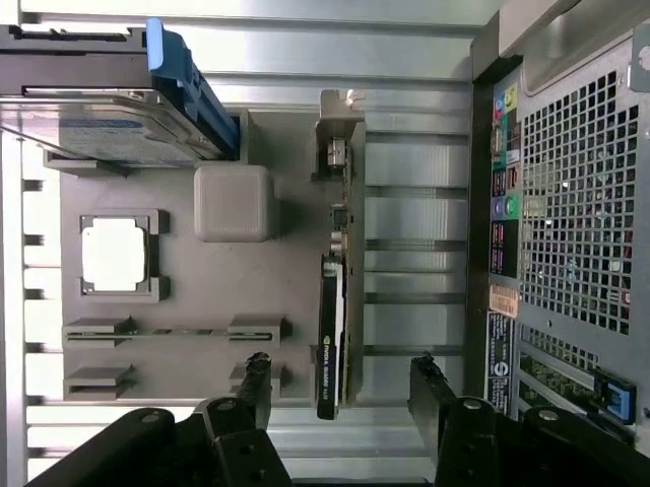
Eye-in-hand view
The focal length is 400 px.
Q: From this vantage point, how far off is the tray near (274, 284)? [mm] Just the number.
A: 292
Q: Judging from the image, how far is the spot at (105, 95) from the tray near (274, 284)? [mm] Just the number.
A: 176
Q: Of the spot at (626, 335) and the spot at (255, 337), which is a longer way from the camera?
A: spot at (255, 337)
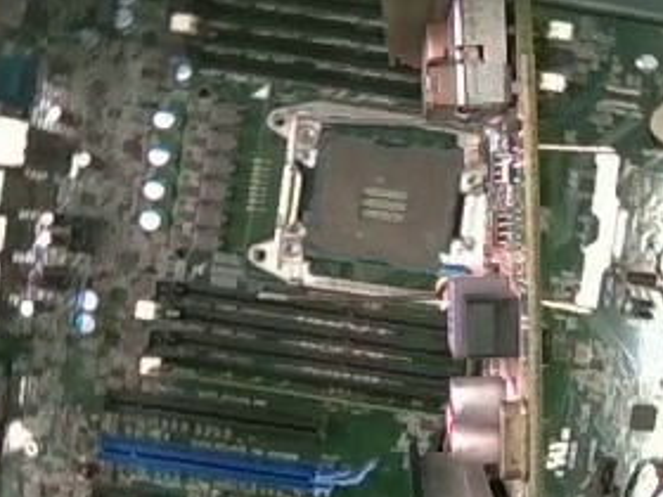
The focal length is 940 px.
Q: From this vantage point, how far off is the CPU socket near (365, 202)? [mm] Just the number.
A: 384
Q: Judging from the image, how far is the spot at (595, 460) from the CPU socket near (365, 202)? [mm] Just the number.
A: 144
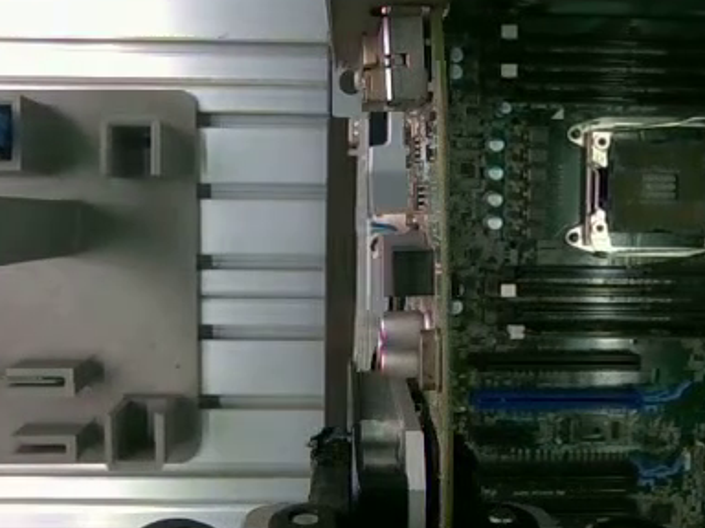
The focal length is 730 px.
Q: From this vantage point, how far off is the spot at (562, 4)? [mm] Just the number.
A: 369
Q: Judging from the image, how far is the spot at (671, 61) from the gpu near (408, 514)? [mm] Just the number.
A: 345
